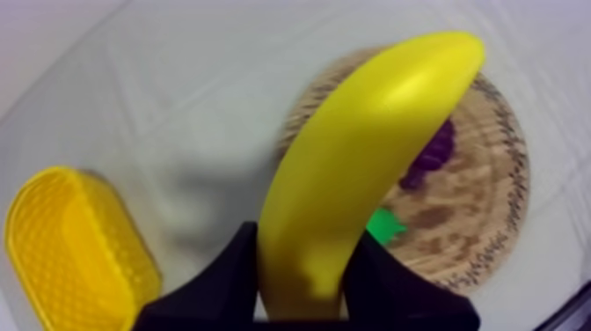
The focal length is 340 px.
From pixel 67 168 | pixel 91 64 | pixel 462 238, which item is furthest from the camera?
pixel 91 64

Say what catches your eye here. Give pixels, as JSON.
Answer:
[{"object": "banana", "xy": [352, 176]}]

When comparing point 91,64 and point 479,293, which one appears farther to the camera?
point 91,64

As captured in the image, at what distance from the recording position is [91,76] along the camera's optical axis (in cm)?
45.0

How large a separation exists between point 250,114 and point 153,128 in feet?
0.456

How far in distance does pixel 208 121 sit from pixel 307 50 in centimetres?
15.9

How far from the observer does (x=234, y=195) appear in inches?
16.70

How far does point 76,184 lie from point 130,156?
0.378ft

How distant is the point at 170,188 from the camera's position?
1.422ft

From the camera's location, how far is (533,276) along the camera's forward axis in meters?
0.368

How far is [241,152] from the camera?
0.428 metres

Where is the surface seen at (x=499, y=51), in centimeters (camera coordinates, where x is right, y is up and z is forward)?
(28.9, 16.5, 39.6)

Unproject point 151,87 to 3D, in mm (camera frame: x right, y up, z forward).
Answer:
(-202, 114, 441)

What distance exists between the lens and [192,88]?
43.7cm

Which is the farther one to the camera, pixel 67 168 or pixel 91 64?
pixel 91 64

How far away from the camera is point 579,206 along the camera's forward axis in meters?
0.362

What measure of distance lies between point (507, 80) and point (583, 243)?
0.269 meters

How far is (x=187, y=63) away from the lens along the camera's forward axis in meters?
0.439
